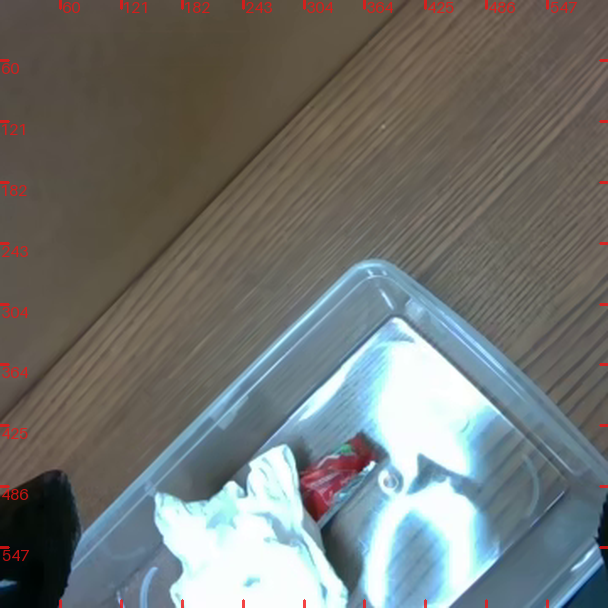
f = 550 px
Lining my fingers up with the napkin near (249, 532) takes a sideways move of 2.1 inches left.
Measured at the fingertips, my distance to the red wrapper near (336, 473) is 10.7 inches.
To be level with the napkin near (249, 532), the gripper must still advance 6.6 inches.
